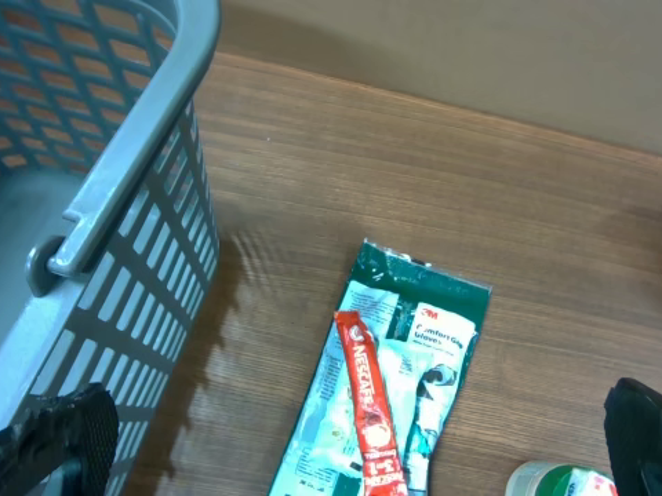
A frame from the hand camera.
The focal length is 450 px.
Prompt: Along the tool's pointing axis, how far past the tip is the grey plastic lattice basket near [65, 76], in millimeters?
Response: 300 millimeters

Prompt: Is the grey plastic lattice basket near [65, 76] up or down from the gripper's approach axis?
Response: up

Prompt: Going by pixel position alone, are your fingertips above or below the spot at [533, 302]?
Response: below

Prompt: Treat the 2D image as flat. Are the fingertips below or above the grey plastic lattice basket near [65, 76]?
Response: below

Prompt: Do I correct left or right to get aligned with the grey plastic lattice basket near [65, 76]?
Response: left

